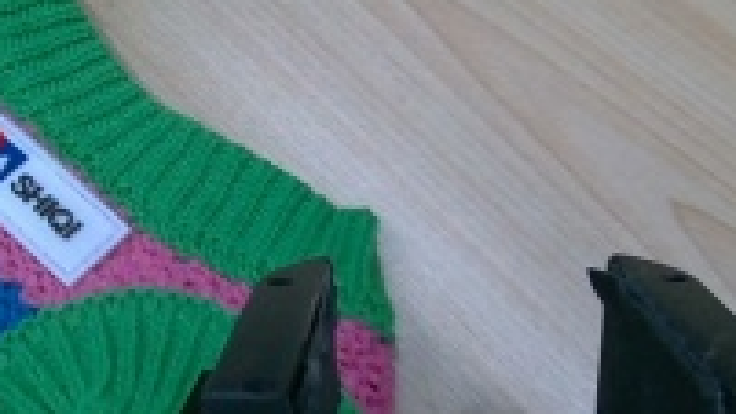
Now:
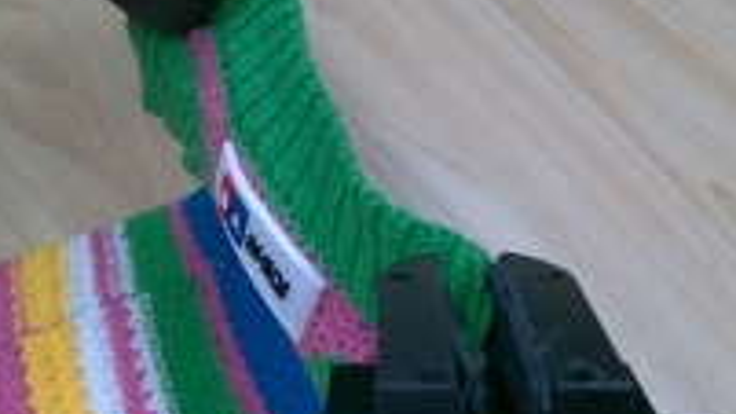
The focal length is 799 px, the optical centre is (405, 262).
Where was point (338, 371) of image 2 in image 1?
on the gripper
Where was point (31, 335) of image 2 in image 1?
out of view
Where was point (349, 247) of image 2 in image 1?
moved
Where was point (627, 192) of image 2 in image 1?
[276, 8]
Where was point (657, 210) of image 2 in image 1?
[318, 28]
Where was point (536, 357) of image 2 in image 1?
on the gripper
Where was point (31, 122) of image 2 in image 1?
out of view
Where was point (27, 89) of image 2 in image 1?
out of view
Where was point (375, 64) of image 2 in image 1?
out of view
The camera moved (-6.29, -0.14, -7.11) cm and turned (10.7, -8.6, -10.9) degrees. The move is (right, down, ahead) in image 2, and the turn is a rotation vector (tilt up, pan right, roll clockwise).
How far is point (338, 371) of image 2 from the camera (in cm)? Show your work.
Same point in image 1: it moves with the camera, so can't triangulate
Depth by eye ≈ 8.8 cm
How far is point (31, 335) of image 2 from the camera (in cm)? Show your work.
Same point in image 1: out of view, so can't triangulate
Depth by eye ≈ 21.2 cm
